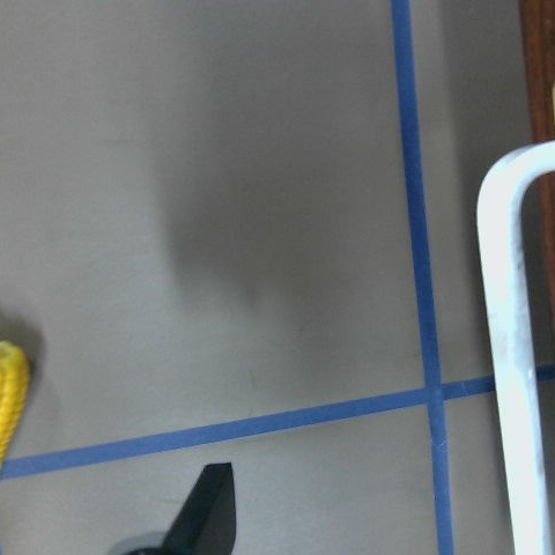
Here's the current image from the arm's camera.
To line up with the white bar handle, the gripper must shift right.
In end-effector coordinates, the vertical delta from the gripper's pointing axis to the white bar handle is 3.4 in up.
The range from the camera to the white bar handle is 5.6 in.
